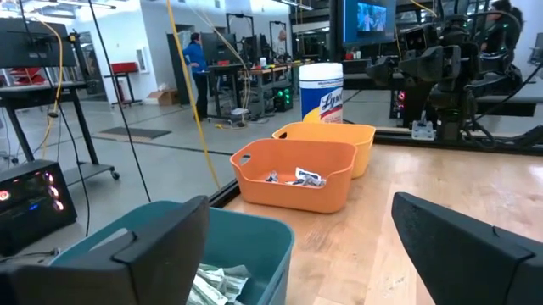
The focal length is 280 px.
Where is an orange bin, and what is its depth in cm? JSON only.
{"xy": [325, 158], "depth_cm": 53.7}
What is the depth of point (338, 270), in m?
0.31
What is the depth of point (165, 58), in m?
4.82
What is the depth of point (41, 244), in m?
1.63
